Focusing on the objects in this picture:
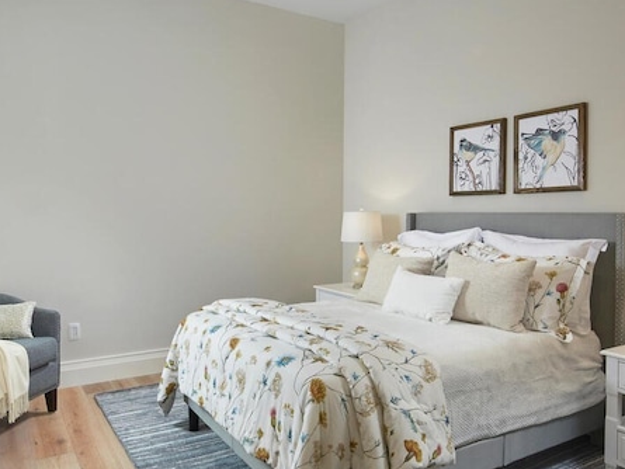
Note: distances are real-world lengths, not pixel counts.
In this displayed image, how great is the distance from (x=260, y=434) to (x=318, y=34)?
3968 millimetres

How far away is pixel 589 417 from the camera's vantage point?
2857mm

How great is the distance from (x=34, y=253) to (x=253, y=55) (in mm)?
2498

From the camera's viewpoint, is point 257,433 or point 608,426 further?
point 608,426

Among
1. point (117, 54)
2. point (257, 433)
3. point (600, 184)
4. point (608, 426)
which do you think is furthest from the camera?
point (117, 54)

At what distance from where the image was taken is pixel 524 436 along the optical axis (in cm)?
250

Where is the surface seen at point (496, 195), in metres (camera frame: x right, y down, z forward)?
(1.29, -0.28, 3.75)

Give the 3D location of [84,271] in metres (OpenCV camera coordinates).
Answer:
(-1.74, 0.28, 3.74)

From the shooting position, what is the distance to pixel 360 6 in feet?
15.3

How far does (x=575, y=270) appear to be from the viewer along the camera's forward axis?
9.48 ft

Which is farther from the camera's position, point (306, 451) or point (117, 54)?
point (117, 54)

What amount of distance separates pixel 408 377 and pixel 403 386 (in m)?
0.06

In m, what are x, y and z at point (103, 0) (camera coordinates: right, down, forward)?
(-1.60, -1.79, 3.76)

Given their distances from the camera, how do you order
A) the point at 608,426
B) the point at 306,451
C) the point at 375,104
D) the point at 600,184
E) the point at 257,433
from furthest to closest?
the point at 375,104
the point at 600,184
the point at 608,426
the point at 257,433
the point at 306,451

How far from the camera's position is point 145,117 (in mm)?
3976

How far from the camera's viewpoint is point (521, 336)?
2694 mm

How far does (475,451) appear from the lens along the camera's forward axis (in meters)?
2.28

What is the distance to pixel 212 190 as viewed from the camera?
4.33m

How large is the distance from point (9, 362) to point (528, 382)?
2.72 m

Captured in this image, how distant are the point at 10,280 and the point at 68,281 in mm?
390

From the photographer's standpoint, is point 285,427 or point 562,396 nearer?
point 285,427

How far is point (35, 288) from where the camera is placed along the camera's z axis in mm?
3541

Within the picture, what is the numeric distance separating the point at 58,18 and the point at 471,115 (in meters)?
3.13
